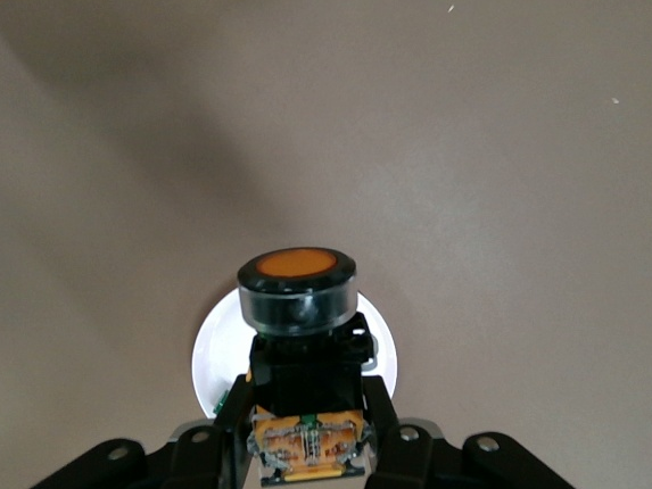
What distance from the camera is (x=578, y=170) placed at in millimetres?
386

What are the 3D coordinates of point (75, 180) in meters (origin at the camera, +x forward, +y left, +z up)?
(0.380, 0.214, 0.055)

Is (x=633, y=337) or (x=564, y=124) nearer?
(x=564, y=124)

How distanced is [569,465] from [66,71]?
0.60 meters

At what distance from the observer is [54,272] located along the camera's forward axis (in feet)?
1.29

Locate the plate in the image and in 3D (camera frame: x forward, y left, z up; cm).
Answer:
(212,355), at (40.6, 10.3, -10.1)

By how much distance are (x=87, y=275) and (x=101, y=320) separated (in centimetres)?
4.3

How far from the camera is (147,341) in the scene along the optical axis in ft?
1.34

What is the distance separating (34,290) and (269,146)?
246 millimetres

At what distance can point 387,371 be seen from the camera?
408 millimetres

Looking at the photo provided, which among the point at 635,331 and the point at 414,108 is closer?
the point at 414,108

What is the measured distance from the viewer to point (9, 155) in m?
0.38

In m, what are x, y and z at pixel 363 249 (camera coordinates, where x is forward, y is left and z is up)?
(0.397, -0.034, -0.005)

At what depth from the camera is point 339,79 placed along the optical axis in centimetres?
36.9

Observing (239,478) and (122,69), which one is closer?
(239,478)

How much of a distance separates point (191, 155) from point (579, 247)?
360 mm

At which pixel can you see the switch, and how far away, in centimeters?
(296, 286), 12.4 centimeters

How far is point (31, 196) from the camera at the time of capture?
1.250 feet

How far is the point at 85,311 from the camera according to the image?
40.2cm
